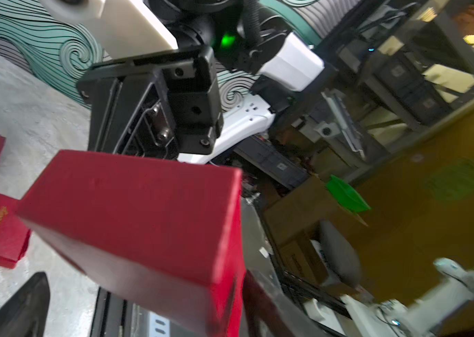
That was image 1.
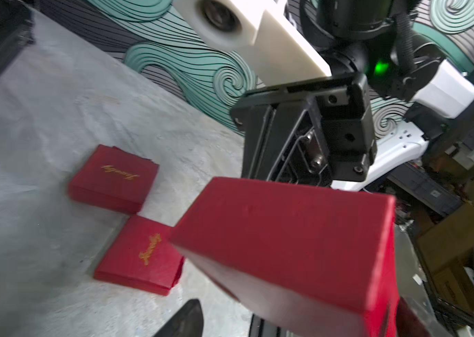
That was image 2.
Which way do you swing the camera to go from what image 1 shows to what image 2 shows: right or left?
Left
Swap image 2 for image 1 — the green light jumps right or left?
Left
